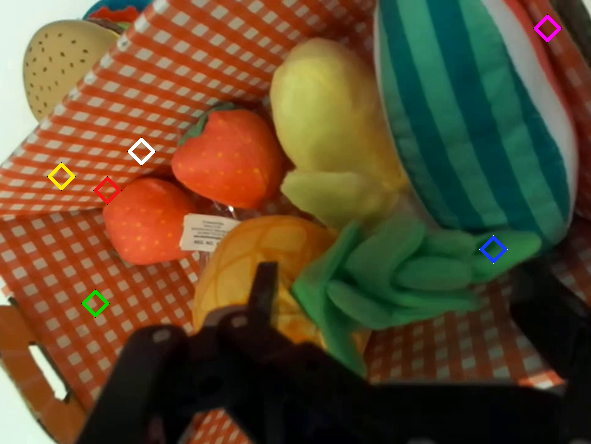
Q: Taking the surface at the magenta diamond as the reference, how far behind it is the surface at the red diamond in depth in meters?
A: 0.132 m
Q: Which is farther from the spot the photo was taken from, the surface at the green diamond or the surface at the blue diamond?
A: the surface at the green diamond
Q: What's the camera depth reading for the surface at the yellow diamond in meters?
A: 0.228 m
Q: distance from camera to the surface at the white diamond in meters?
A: 0.239 m
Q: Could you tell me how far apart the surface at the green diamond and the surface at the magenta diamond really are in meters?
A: 0.246 m
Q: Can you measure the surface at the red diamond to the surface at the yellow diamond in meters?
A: 0.035 m
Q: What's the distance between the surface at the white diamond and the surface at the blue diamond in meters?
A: 0.178 m
